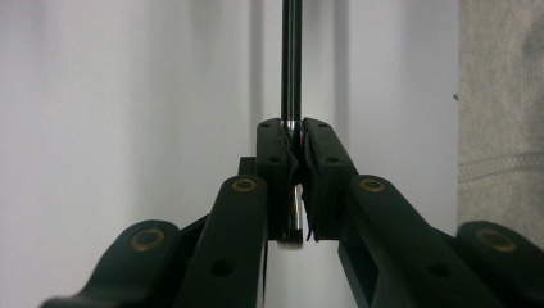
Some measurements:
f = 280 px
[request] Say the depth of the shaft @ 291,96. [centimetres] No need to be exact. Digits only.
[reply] 10
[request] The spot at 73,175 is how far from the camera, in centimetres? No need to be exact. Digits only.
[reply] 18
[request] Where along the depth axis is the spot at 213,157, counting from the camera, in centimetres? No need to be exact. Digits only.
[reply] 17
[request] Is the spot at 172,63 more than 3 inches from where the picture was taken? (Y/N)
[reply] Y.
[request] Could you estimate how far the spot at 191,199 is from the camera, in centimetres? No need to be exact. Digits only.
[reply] 17
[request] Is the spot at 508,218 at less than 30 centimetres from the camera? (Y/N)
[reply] Y.
